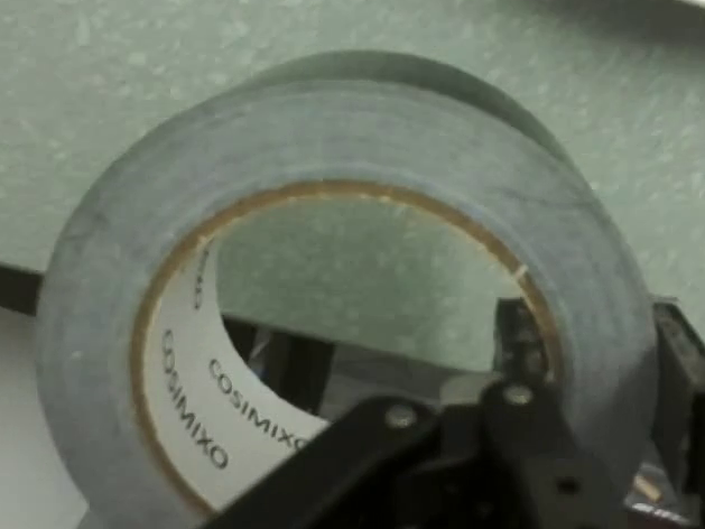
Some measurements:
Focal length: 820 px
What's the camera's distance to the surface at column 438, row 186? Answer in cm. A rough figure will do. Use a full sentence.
The surface at column 438, row 186 appears at a camera distance of 14 cm.

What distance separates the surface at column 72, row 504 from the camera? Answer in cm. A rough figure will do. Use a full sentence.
The depth of the surface at column 72, row 504 is 64 cm.

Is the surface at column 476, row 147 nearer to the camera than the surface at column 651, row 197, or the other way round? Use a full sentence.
Looking at the surface at column 651, row 197 and the surface at column 476, row 147, the camera sits closer to the surface at column 476, row 147.

